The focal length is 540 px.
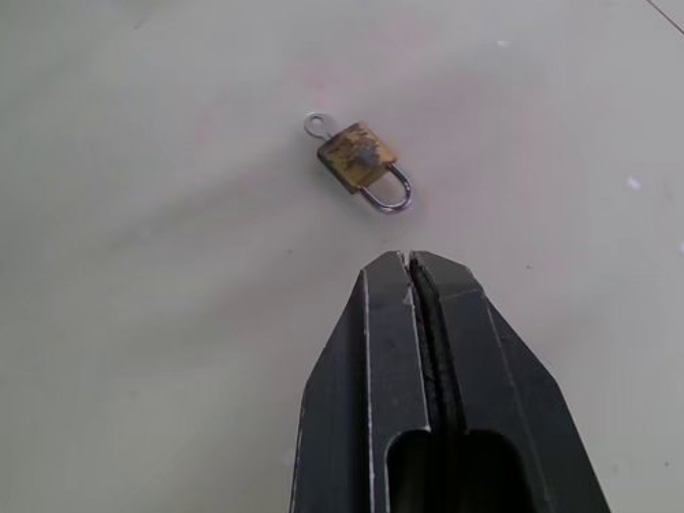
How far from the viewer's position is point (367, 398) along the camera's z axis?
0.06 m

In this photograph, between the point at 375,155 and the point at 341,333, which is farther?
the point at 375,155

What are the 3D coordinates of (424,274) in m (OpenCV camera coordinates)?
(0.013, 0.003, 0.082)

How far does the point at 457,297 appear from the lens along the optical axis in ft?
0.25

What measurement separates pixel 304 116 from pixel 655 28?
7.78 inches

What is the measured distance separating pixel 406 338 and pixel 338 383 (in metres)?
0.01

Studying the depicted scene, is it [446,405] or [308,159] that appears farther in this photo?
[308,159]

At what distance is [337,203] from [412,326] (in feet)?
0.46

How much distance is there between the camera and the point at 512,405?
0.200 ft

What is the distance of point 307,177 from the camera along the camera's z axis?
21.3cm

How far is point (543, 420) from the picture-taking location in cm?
6.0

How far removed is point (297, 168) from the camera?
0.704 ft

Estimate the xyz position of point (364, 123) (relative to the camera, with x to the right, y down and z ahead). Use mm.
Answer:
(10, -56, 227)

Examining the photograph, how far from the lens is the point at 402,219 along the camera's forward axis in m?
0.21

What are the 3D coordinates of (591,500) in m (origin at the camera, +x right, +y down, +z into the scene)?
(0.026, 0.025, 0.055)

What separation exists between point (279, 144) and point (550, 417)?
0.585 feet

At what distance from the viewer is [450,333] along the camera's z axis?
6.9cm

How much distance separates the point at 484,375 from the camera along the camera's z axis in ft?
0.21

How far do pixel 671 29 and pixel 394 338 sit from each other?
0.29 metres

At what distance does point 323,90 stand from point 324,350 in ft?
0.60
